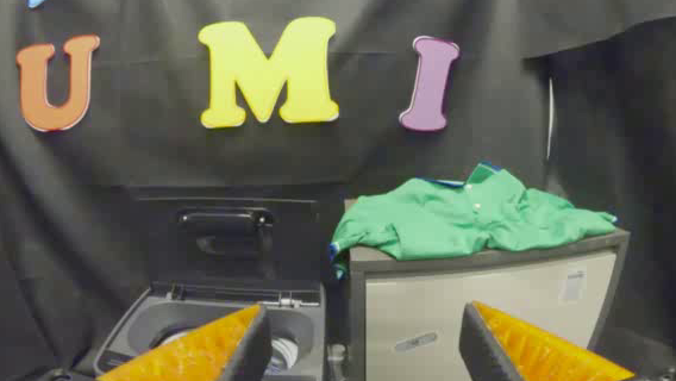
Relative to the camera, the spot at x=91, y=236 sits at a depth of 996 millimeters.
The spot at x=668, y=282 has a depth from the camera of 595 millimeters.
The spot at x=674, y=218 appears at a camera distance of 565 millimeters.
